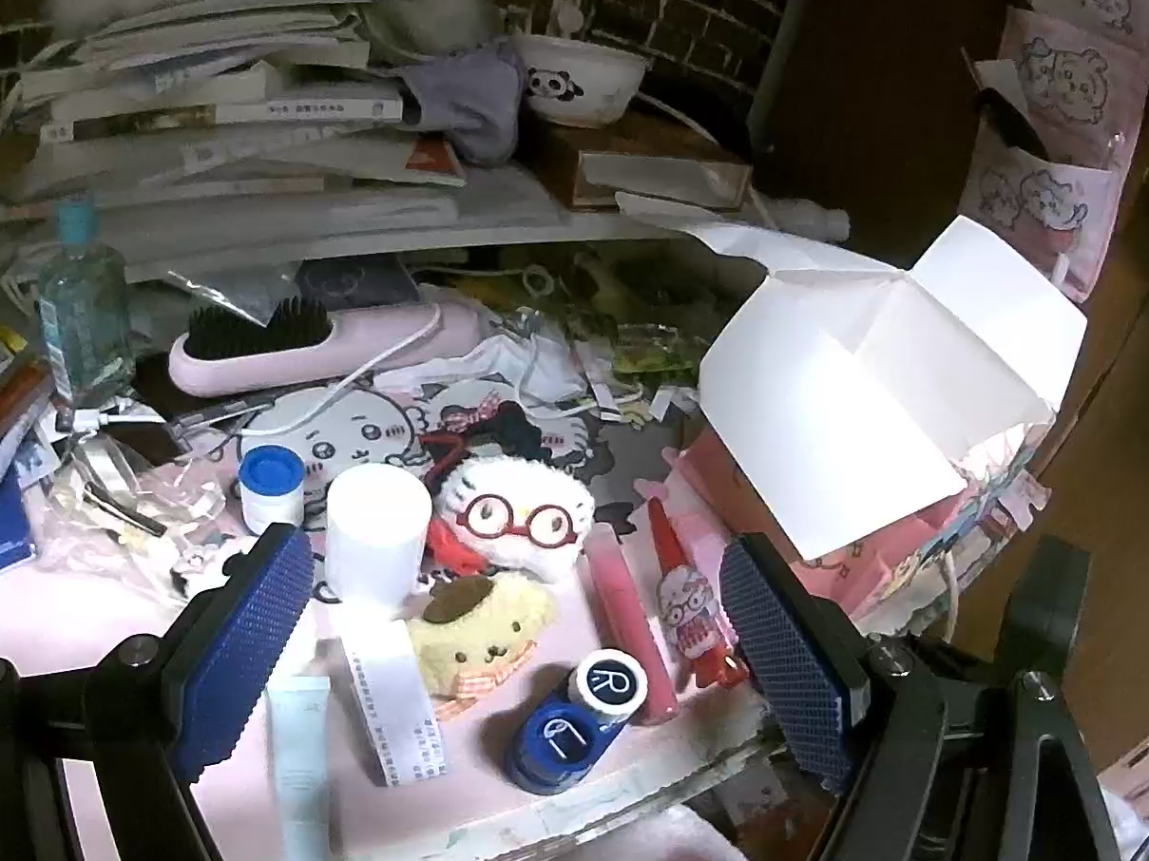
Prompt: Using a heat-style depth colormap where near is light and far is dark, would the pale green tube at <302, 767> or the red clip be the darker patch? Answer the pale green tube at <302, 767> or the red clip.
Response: the red clip

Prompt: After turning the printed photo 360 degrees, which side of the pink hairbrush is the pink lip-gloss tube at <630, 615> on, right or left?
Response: right

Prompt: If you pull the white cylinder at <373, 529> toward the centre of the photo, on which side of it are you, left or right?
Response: right

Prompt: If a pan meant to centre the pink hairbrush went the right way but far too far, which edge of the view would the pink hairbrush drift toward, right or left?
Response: right

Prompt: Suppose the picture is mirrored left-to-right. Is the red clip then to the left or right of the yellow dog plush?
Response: left

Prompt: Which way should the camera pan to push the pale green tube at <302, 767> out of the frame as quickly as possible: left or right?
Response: right

